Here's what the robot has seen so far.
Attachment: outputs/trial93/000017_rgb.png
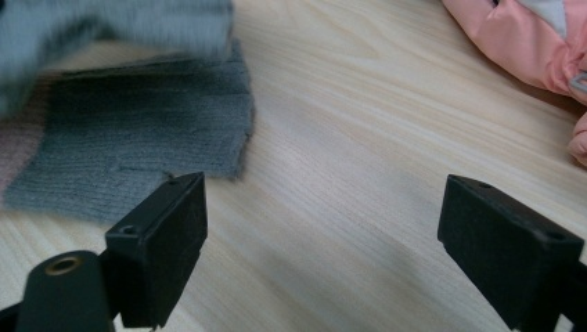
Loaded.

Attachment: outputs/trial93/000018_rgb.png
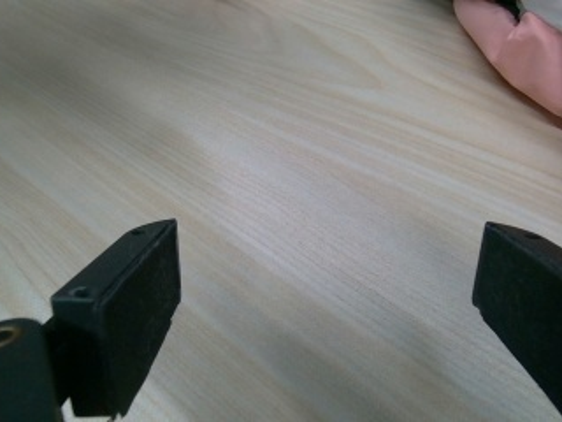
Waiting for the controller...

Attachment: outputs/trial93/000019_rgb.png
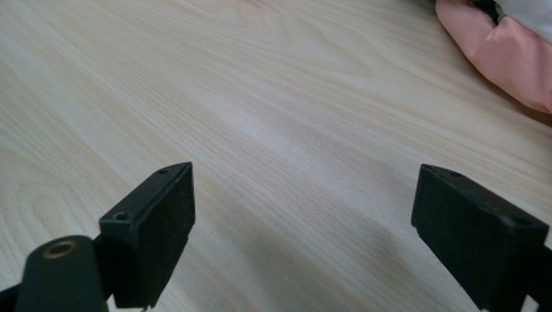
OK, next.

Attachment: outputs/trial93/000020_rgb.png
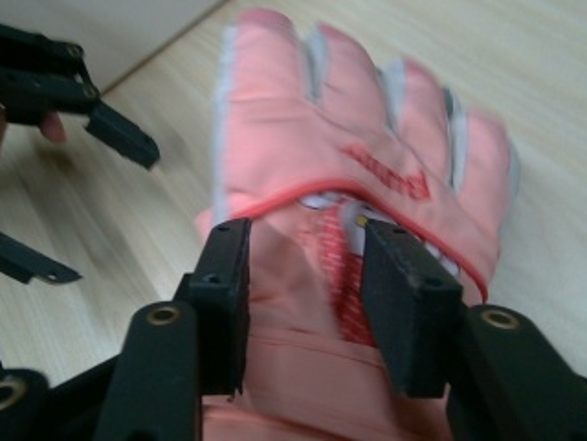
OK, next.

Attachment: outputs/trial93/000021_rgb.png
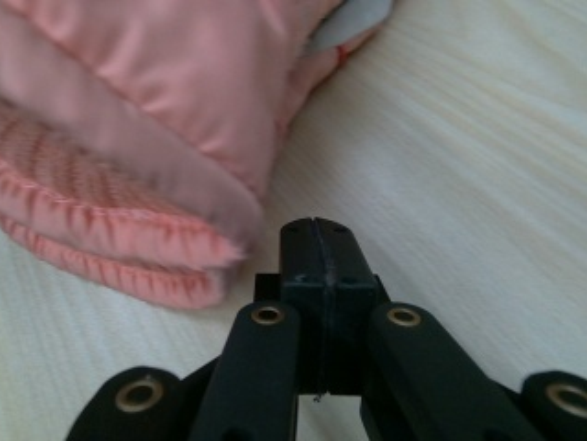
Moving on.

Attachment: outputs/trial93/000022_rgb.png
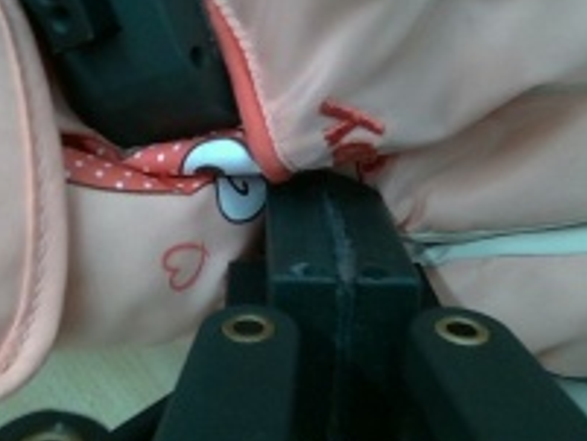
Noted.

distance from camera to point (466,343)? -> 7.0 centimetres
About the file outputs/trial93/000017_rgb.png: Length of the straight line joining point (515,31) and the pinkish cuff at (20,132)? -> 25.0 centimetres
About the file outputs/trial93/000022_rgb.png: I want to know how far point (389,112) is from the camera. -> 8.5 centimetres
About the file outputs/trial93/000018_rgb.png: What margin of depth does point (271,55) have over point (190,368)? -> 7.4 centimetres
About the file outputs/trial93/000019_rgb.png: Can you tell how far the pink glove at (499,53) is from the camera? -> 13.2 centimetres
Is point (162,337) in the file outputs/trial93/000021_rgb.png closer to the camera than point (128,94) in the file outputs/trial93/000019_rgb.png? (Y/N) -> Y
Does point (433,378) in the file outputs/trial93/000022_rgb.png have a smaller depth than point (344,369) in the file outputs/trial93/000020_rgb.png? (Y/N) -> Y
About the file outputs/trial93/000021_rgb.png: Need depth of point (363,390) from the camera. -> 7.7 centimetres
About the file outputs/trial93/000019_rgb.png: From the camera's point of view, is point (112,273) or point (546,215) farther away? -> Point (546,215)
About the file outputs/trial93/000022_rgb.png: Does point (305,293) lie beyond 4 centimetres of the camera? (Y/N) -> Y
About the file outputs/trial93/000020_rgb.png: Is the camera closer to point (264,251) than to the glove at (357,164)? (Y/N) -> Y
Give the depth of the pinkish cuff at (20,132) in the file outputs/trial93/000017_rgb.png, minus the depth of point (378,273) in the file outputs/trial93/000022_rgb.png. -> 7.8 centimetres
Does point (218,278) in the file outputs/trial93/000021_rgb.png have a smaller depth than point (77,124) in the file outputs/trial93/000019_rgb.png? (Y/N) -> Y
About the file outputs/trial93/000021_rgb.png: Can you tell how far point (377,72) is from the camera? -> 15.4 centimetres
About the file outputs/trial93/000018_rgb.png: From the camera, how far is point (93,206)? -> 16.3 centimetres
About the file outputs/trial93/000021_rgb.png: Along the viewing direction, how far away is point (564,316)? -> 11.2 centimetres
